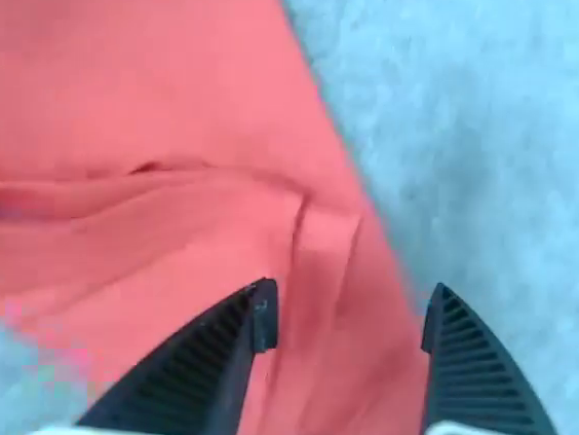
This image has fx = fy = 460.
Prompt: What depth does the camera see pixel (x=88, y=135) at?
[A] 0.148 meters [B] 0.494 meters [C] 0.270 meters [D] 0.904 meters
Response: [A]

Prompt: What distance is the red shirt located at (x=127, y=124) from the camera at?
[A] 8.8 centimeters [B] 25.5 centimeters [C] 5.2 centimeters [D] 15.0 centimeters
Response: [D]

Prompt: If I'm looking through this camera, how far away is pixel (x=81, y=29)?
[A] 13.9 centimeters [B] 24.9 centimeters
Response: [A]

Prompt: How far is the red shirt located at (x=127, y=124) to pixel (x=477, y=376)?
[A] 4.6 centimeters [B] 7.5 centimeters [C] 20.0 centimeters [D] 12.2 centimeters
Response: [D]

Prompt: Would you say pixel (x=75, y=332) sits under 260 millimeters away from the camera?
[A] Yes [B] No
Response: [A]

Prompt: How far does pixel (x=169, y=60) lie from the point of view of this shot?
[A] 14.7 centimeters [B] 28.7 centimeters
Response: [A]

